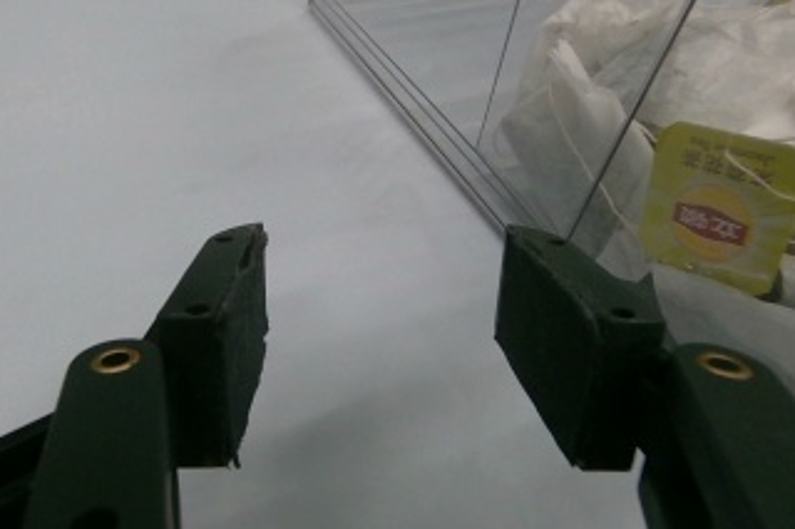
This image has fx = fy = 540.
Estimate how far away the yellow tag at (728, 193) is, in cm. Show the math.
Physical size: about 2.9 cm
Edge pixels: (711, 275), (742, 135)
Size in pixels = sqrt((742 - 711)^2 + (275 - 135)^2) = 143 px
Distance from the camera = focal length * physical size / size in pixels = 540 * 2.9 / 143 = 11.0 cm
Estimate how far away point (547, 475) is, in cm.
11.8
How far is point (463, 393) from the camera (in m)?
0.130
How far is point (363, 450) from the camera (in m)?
0.120
